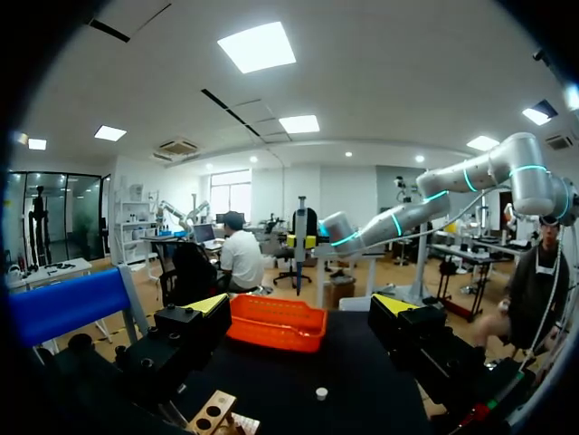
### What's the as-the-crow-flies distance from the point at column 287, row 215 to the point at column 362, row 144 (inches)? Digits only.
111.4

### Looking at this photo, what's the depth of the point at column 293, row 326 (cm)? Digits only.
55.8

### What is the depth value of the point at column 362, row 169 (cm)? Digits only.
508.6

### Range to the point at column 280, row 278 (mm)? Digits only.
3035

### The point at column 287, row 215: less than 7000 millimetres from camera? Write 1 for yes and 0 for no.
1

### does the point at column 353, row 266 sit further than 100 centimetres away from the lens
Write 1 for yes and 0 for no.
1

